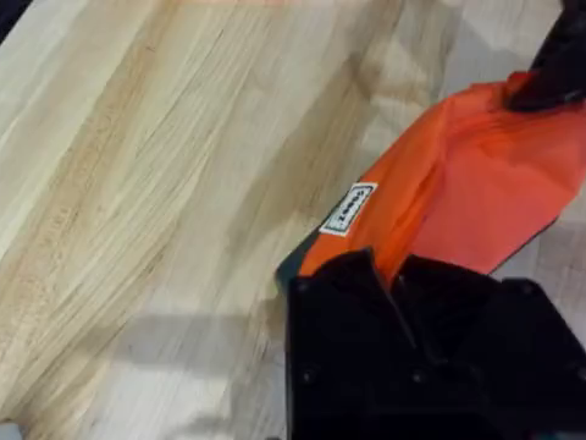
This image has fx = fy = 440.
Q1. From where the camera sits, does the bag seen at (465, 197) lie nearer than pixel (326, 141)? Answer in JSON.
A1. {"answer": true}

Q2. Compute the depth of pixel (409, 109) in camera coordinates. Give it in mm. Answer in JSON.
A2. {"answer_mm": 329}

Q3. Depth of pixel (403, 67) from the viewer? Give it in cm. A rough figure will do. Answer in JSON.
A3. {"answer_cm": 34}

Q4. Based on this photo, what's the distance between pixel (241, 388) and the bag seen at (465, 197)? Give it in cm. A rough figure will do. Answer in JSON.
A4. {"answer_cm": 16}

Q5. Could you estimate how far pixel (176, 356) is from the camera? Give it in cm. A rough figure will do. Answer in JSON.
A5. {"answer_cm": 26}

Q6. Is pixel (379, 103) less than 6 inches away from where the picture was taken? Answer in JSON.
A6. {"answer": false}

